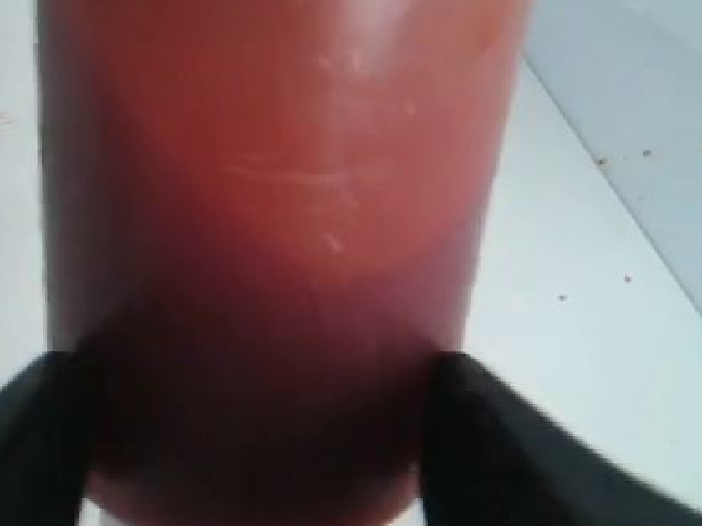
the bottle @ (259, 157) in-plane end effector correction	0.0 cm right, then 4.9 cm up.
the bottle @ (259, 157) distance from viewpoint	9.0 cm.
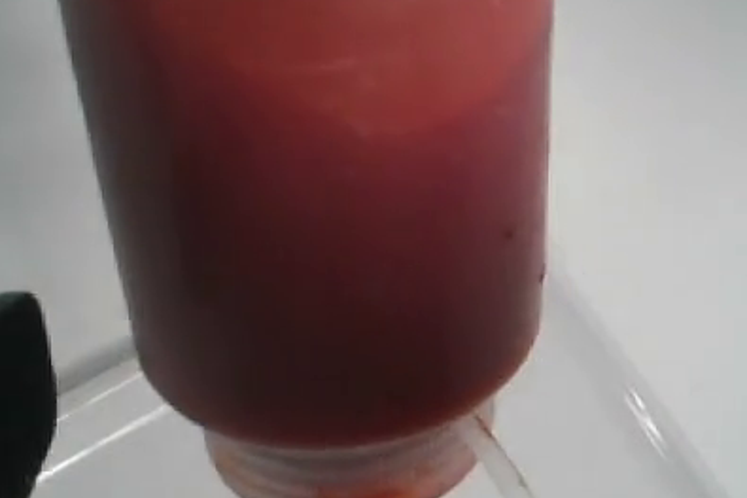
the sauce @ (341, 296) in-plane end effector correction	0.9 cm left, then 2.5 cm up.
the sauce @ (341, 296) distance from viewpoint	9.6 cm.
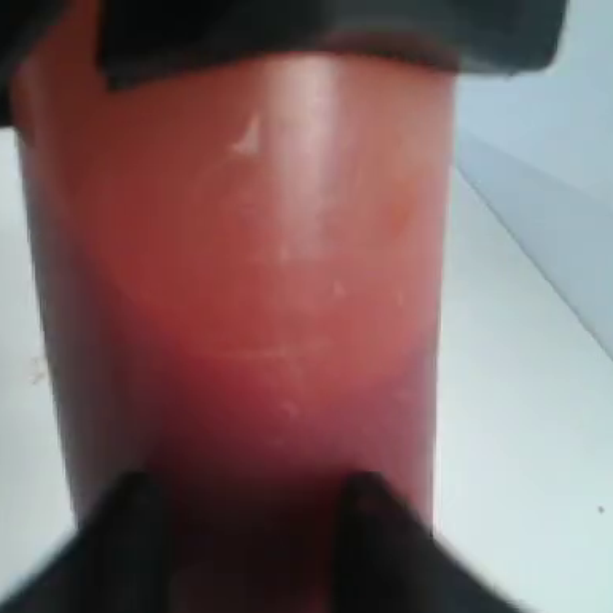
the bottle @ (239, 287) in-plane end effector correction	0.1 cm left, then 4.7 cm up.
the bottle @ (239, 287) distance from viewpoint	9.6 cm.
